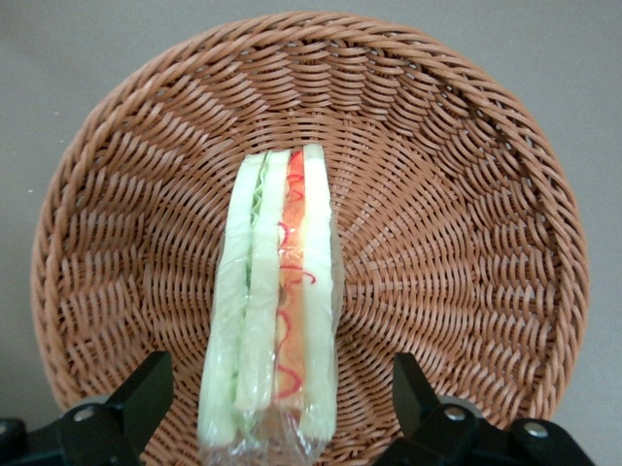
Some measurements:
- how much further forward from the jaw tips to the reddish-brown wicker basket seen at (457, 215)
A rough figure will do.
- 8 centimeters
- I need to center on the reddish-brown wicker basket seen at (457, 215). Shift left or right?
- right
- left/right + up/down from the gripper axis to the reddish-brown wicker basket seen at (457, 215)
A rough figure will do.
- right 10 centimeters, then up 5 centimeters
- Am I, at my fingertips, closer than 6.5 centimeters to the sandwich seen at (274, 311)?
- yes
